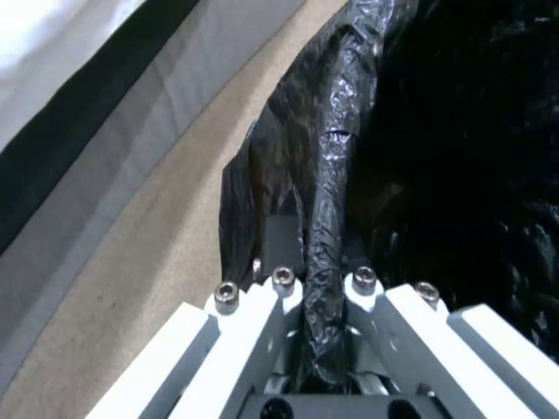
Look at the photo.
what depth is the spot at pixel column 165, row 211 at
Use inches. Return JSON.
Answer: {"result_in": 21.1}
The spot at pixel column 276, row 36 is how far from the camera in inches? Return JSON.
Answer: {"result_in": 29.8}
What's the camera's distance to the spot at pixel column 130, row 209 in inches? Return JSON.
Answer: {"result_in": 21.2}
In terms of distance to the camera, which is greater: the spot at pixel column 259, row 173 or the spot at pixel column 303, row 141? Return JSON.
Answer: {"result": "spot at pixel column 259, row 173"}
From where this photo was taken, how far away is the spot at pixel column 353, row 43 in inches? Return JSON.
Answer: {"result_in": 4.8}
